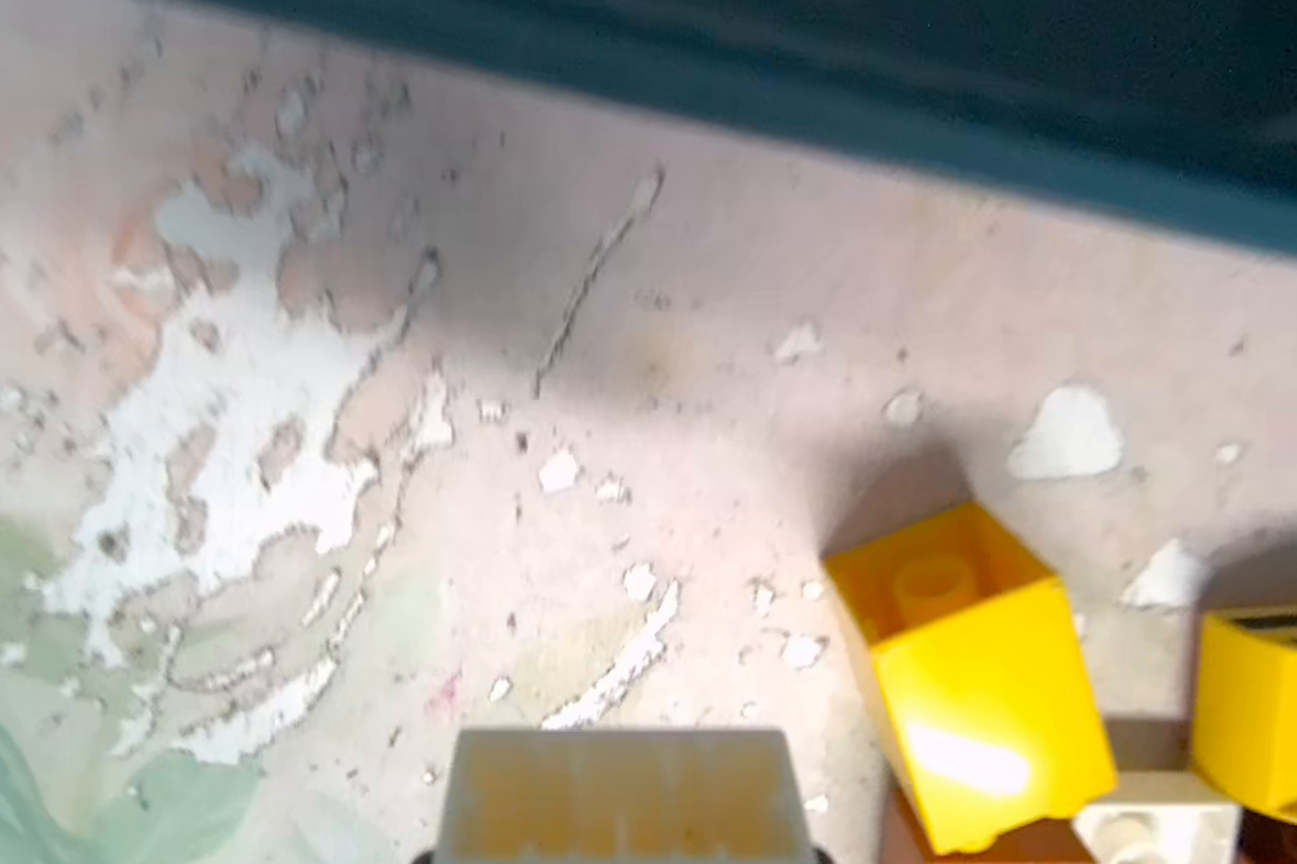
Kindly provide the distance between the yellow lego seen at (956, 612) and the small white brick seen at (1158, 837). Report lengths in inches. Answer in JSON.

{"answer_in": 3.2}

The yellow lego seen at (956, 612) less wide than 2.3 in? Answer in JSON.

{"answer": true}

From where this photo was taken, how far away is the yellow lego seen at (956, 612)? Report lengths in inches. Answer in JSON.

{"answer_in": 5.7}

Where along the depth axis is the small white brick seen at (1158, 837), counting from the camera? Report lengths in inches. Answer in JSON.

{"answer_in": 7.1}

